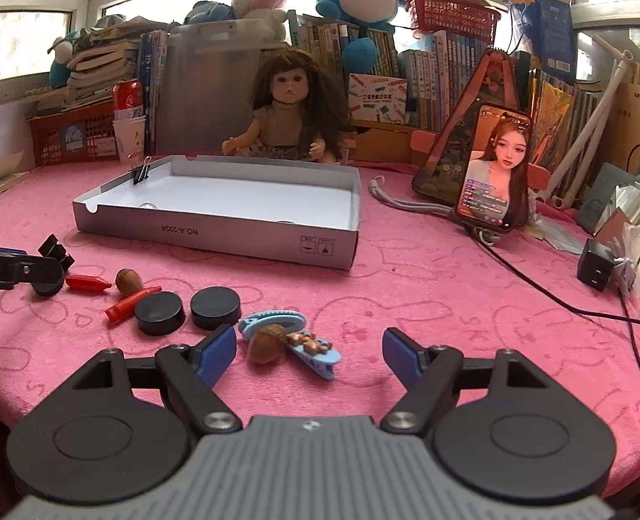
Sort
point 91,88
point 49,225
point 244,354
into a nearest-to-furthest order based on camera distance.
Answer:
point 244,354
point 49,225
point 91,88

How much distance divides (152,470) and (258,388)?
0.392 feet

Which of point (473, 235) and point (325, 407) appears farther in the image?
point (473, 235)

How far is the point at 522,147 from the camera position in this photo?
12.62 inches

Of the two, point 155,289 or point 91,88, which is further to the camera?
point 91,88

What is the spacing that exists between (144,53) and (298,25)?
0.35 m

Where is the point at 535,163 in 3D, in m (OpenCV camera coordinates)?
(0.468, -0.205, 0.538)

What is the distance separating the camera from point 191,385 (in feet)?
0.23

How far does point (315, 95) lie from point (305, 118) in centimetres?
4.7

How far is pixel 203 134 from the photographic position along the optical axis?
0.61m

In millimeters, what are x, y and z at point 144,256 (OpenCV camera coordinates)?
(-157, -3, 250)

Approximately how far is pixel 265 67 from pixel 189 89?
0.719ft

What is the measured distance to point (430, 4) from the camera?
48.0 centimetres

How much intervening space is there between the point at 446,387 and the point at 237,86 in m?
0.67

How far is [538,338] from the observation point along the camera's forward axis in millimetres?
196

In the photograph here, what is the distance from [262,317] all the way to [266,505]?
145mm

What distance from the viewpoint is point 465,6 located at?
46.7 centimetres

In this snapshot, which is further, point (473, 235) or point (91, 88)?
point (91, 88)

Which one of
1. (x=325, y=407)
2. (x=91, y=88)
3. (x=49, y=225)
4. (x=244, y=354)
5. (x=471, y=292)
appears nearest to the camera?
(x=325, y=407)

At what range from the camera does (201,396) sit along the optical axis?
0.06m

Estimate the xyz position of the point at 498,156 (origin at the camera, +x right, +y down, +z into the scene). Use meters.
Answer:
(0.226, -0.130, 0.335)

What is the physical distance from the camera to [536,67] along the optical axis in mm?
478

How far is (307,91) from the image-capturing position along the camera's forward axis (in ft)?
1.63
